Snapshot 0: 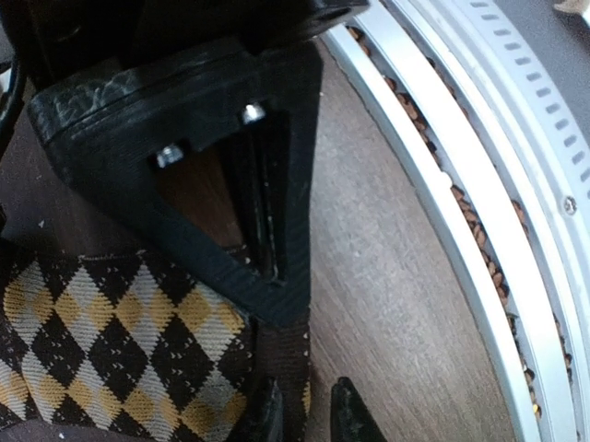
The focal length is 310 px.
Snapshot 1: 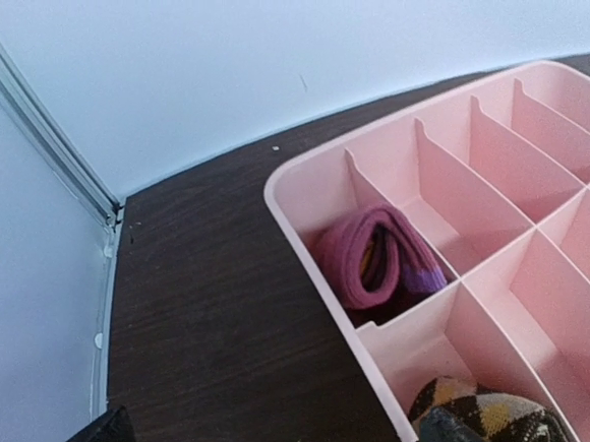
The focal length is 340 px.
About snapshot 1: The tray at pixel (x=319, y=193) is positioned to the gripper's right.
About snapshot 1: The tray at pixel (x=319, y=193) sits 22.7 cm from the camera.
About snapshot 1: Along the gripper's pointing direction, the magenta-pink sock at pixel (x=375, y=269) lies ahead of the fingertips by 7.1 cm.
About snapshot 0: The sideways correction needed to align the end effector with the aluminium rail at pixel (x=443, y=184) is 5.8 cm to the right.
